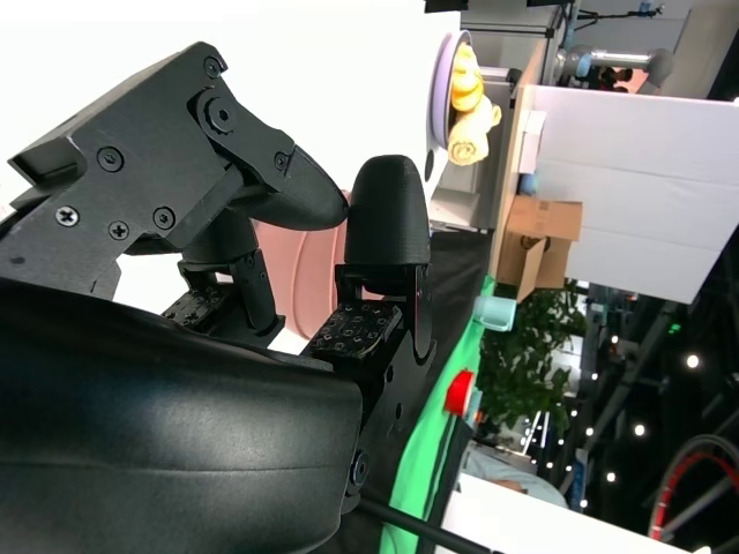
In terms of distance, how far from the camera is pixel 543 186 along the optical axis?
1827mm

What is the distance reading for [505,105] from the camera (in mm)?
1452

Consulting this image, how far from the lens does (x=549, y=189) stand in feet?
6.017

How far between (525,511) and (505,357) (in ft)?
3.890

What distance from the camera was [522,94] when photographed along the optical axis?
142.0 centimetres

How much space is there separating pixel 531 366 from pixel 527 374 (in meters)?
0.069

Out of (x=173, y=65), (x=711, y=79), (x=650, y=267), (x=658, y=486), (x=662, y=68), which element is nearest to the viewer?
(x=173, y=65)

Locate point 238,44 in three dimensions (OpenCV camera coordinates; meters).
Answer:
(-0.087, -0.154, 0.294)

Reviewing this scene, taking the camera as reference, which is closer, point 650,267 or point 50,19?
point 50,19

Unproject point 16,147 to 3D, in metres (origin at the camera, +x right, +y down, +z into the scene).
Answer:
(-0.144, -0.054, 0.182)

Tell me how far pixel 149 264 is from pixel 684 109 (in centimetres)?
181.2

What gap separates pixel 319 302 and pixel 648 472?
521.2cm

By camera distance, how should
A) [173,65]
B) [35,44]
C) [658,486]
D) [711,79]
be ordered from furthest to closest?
[658,486] > [711,79] > [35,44] > [173,65]

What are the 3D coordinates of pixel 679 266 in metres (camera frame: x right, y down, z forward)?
(1.318, -0.062, 1.936)

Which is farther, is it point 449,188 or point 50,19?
point 449,188

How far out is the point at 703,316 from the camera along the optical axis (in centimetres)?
365.3

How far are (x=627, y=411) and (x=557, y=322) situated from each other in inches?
78.55

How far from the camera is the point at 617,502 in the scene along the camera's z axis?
4560 mm

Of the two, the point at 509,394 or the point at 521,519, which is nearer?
the point at 521,519

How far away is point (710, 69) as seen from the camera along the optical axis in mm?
3043

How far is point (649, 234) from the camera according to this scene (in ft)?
6.121

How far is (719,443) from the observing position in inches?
120.34

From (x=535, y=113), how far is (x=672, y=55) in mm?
579
